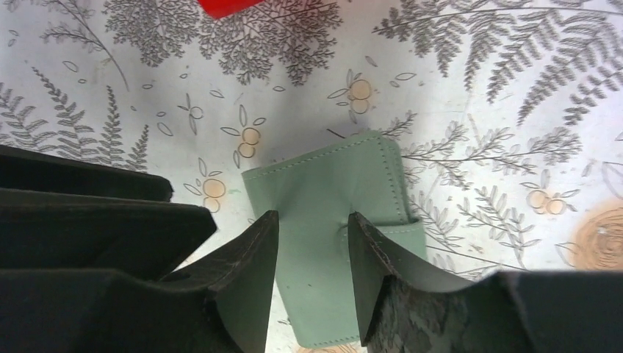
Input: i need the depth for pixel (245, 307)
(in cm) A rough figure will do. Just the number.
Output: 8
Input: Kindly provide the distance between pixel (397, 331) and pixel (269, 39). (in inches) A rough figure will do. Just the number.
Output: 6
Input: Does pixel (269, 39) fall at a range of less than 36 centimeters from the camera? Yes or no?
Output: yes
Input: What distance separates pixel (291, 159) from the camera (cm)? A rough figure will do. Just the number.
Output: 15
